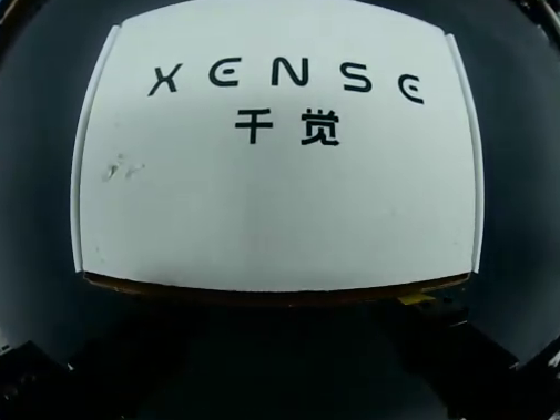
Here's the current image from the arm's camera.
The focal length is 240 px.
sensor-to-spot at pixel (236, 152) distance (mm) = 85
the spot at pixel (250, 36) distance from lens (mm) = 85
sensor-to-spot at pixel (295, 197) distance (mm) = 86
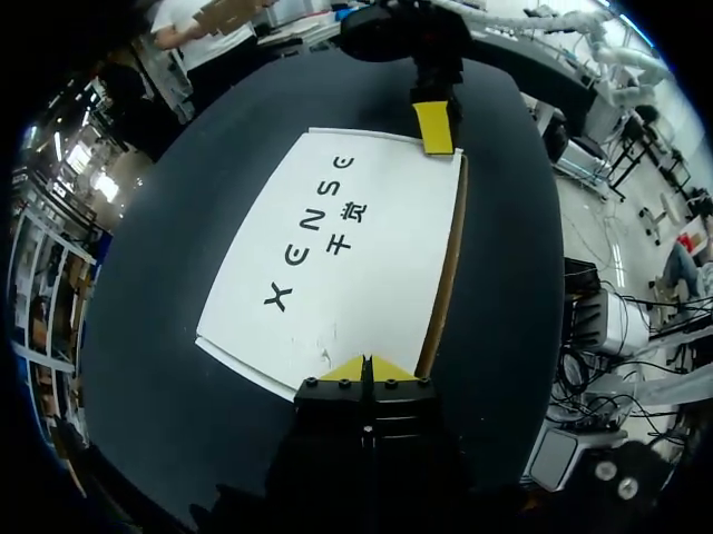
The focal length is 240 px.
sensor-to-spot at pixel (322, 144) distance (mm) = 196
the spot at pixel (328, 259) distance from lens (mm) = 152
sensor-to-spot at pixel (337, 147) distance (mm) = 191
